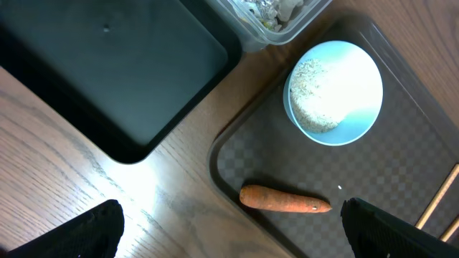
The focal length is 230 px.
Input: Which horizontal direction in the camera image points from the light blue cup near column 340, row 54 toward the small orange carrot near column 259, row 197: left or right?
Output: left
Input: If I crop the image to keep only what lies right of the gripper, will the light blue cup near column 340, row 54 still be in the crop?
Output: yes
